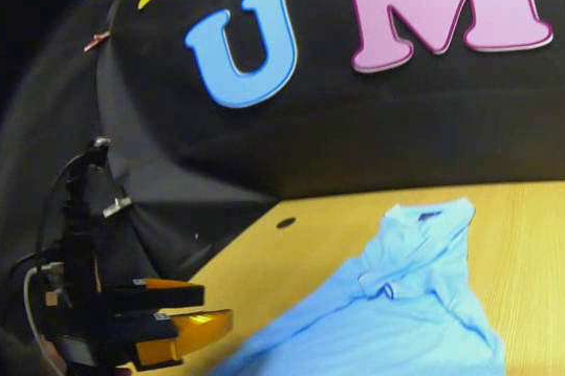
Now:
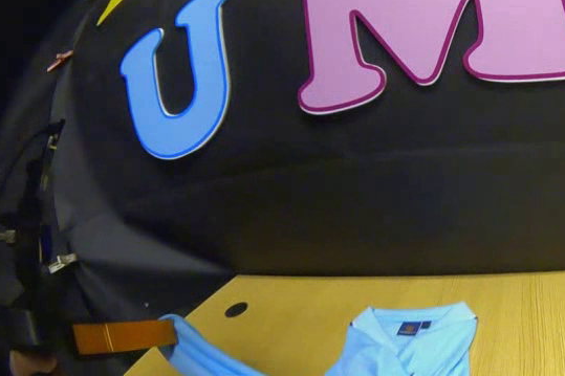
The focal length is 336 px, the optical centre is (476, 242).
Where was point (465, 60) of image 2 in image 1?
[465, 37]
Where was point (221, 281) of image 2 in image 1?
[266, 207]
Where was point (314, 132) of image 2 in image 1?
[361, 83]
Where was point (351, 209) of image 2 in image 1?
[385, 138]
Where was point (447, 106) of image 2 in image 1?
[453, 66]
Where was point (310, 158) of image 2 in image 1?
[357, 102]
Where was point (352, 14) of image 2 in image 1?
[388, 7]
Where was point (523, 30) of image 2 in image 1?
[502, 17]
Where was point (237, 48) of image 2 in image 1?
[298, 26]
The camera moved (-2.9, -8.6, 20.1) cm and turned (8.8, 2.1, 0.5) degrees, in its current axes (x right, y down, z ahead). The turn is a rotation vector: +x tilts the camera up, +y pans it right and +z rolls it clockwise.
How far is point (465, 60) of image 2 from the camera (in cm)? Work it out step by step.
Match in image 1: (465, 37)
Lens distortion: too large to triangulate
Depth by eye ~ 33.1 cm
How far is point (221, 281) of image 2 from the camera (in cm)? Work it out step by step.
Match in image 1: (266, 207)
Lens distortion: too large to triangulate
Depth by eye ~ 57.3 cm
